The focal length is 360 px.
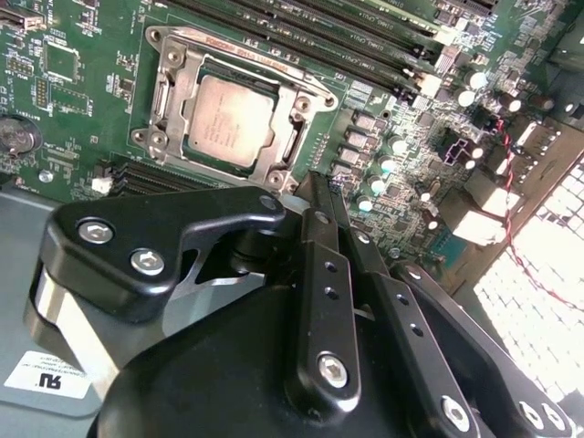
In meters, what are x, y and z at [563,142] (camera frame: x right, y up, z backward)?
(0.138, 0.038, -0.181)

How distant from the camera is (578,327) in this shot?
0.148 meters

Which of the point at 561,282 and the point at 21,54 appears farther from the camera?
the point at 21,54

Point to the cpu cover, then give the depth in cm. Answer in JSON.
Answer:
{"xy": [238, 62], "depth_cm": 18.3}

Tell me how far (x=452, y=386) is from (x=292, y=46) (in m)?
0.163

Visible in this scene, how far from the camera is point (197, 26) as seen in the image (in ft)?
0.577

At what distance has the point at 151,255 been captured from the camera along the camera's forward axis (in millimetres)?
74

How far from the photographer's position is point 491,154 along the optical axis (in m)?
0.206

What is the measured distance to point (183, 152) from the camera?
20.7cm

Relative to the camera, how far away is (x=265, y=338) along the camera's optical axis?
73mm

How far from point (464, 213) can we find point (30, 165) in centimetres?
25.8

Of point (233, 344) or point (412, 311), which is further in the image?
point (412, 311)

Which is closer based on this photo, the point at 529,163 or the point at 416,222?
the point at 529,163

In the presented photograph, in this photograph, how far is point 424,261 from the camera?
0.247m

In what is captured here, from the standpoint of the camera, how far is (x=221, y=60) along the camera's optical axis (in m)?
0.182

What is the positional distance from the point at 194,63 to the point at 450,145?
0.140 meters

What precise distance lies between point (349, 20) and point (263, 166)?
3.39 inches

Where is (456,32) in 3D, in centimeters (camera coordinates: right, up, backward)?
(7.3, 8.2, -15.8)
